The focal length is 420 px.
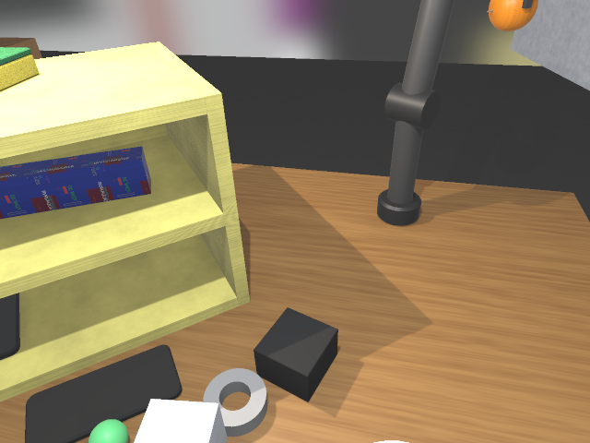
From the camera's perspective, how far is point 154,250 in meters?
0.620

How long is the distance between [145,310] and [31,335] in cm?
13.1

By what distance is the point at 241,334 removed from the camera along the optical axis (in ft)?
1.674

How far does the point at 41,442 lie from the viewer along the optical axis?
1.322ft

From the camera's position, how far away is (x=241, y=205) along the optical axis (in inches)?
29.17

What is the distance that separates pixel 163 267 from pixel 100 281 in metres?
0.083

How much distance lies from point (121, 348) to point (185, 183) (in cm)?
20.9

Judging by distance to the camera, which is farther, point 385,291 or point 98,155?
point 385,291

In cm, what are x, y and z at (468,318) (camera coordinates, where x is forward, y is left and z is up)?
(51.8, -21.5, -12.0)

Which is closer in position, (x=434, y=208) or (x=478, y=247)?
(x=478, y=247)

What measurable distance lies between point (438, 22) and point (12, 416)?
66.0 cm

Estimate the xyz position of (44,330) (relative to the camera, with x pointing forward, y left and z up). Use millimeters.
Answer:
(504, 301, -131)

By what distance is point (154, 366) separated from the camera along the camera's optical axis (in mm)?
467

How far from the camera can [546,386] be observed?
44.2cm

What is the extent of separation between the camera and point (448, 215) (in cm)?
69.6

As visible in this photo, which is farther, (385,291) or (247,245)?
(247,245)

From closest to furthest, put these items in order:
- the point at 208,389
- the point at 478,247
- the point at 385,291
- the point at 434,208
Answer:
the point at 208,389 → the point at 385,291 → the point at 478,247 → the point at 434,208

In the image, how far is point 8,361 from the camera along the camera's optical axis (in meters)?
0.470

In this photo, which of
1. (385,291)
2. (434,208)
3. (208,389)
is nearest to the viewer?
(208,389)

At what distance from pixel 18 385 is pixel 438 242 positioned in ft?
1.863

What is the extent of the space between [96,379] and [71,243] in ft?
0.503

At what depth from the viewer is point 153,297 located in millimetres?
542

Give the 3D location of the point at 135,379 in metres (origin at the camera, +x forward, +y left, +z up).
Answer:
(0.455, 0.173, -0.172)
